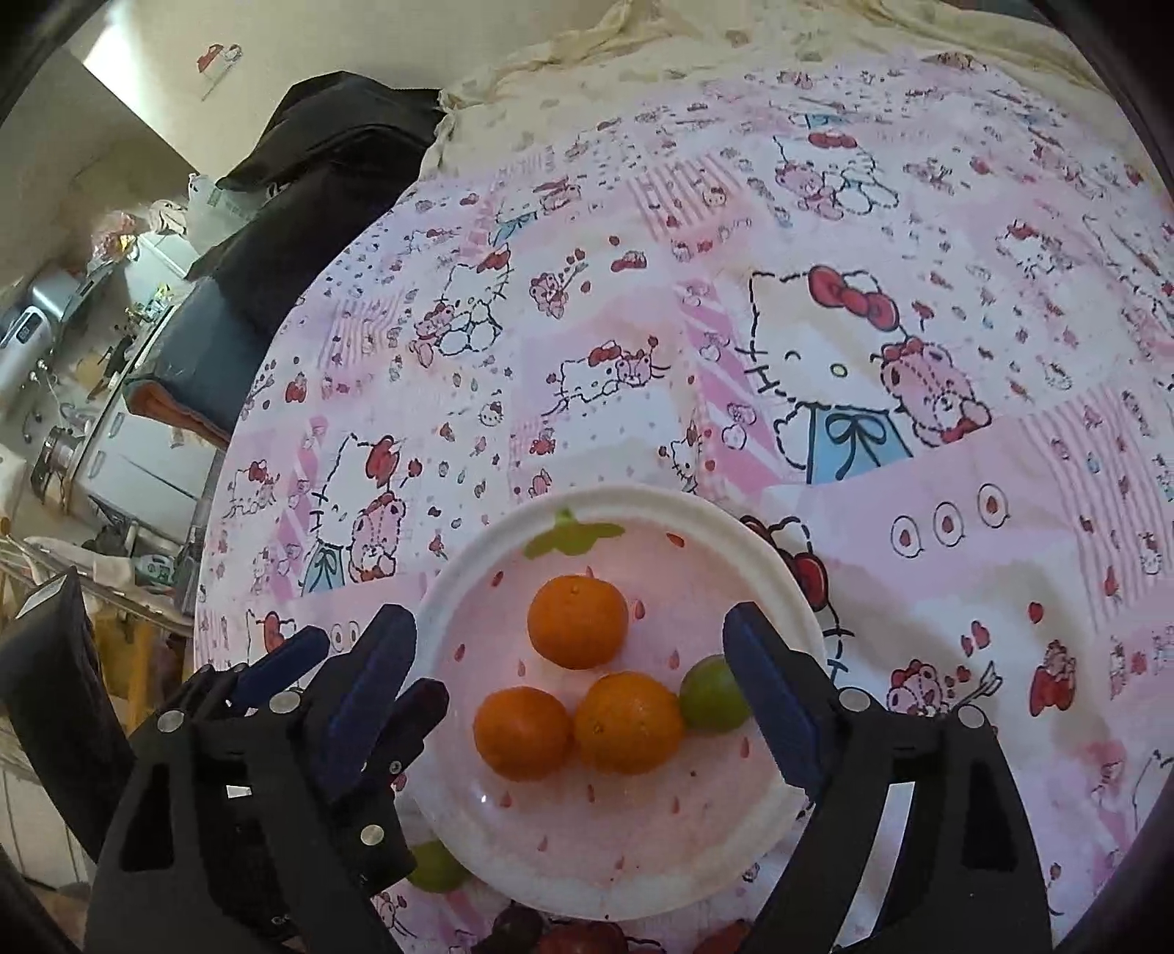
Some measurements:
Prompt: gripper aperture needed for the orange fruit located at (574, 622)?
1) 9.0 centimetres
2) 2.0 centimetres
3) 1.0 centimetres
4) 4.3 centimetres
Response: 4

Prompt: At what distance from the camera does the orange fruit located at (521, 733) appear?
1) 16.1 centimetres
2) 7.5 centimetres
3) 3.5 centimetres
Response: 1

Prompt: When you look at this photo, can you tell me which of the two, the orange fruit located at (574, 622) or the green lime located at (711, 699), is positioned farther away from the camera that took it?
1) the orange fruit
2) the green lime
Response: 1

